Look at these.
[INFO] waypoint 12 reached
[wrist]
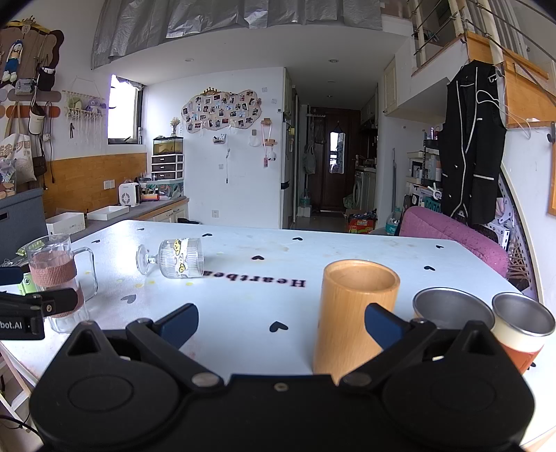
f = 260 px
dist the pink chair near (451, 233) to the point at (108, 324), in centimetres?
103
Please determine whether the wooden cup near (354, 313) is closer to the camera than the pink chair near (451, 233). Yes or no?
yes
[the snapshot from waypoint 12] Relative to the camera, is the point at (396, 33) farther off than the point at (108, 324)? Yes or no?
yes
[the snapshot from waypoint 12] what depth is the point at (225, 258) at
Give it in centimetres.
57
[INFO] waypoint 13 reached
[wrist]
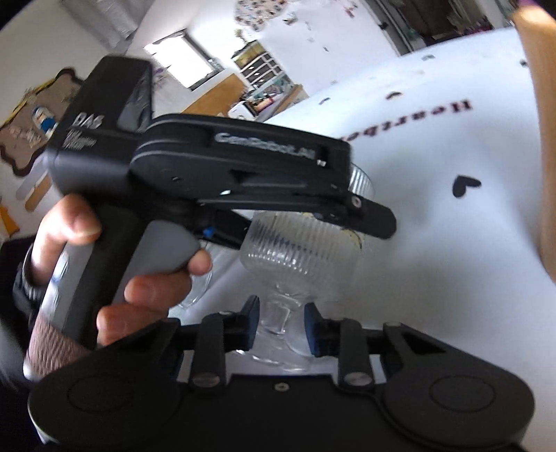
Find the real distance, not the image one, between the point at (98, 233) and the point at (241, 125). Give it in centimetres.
8
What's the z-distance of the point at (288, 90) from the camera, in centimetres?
242
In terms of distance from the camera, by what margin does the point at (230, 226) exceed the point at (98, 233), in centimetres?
9
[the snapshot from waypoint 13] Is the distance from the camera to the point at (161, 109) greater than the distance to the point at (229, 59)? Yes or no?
no
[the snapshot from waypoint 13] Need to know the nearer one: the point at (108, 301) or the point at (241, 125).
point at (241, 125)
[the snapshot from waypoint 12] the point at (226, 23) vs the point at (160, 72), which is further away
point at (160, 72)
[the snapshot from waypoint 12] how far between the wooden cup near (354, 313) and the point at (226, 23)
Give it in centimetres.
203
